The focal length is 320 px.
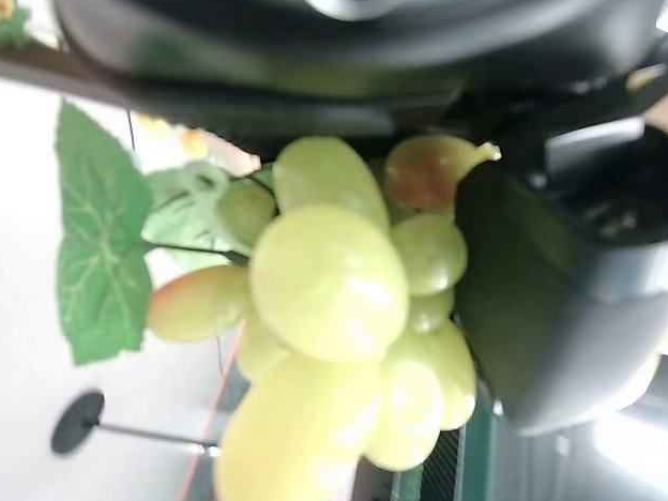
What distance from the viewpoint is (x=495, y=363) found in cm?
7.0

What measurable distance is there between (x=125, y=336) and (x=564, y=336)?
9.5 centimetres

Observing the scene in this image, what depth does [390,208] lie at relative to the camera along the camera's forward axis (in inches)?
2.93

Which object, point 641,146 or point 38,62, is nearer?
point 641,146

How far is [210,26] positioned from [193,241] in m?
0.05

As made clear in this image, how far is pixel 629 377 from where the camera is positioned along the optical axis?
2.19 inches

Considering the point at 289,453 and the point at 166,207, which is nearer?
the point at 289,453

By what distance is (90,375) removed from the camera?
1.27 meters

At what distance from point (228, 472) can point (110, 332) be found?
5.1 centimetres

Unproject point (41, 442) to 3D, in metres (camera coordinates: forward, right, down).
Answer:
(1.113, -0.968, 0.638)

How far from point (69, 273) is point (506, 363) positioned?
0.10 metres

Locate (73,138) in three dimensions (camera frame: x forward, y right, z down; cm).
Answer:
(8.8, -6.6, -2.8)

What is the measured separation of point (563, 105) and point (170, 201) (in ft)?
0.28

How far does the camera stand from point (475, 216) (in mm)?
59

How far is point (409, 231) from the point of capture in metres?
0.07

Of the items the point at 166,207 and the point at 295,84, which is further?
the point at 166,207

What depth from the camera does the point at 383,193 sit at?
0.07 meters

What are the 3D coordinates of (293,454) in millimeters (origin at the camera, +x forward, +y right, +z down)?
(47, -6, 29)

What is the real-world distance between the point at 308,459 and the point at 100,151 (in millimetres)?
88

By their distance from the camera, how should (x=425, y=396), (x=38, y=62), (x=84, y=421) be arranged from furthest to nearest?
(x=84, y=421)
(x=38, y=62)
(x=425, y=396)

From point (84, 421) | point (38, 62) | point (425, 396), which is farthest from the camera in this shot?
point (84, 421)

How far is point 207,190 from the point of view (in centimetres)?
7.9

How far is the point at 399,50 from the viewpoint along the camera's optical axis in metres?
0.05
